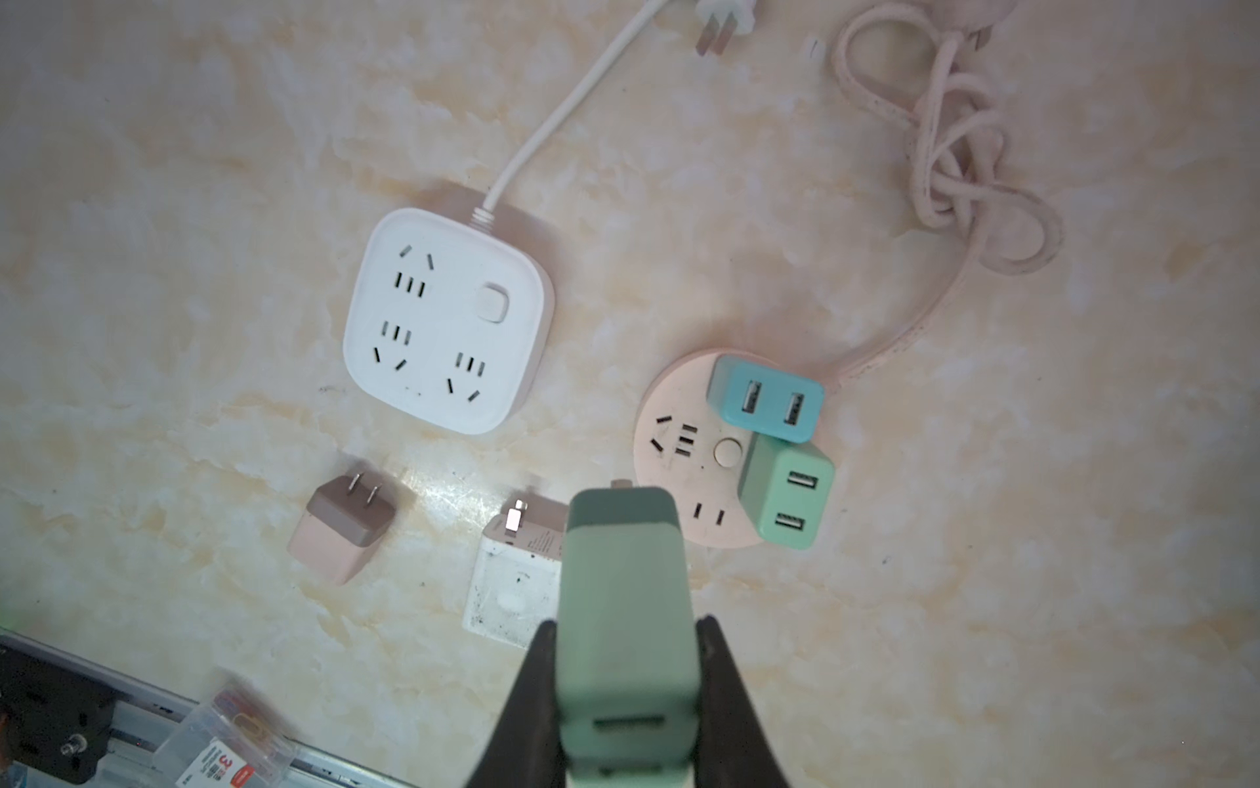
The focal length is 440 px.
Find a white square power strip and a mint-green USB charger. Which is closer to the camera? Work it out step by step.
White square power strip: at (447, 317), depth: about 22.9 cm
Mint-green USB charger: at (788, 494), depth: about 18.7 cm
Compare the depths: 18.7 < 22.9
Closer: mint-green USB charger
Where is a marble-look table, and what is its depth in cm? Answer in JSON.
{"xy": [204, 204], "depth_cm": 25.8}
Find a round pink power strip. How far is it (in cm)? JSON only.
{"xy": [688, 470], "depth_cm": 23.5}
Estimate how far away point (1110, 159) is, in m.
0.229
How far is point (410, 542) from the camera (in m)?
0.282
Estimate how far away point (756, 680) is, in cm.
28.2
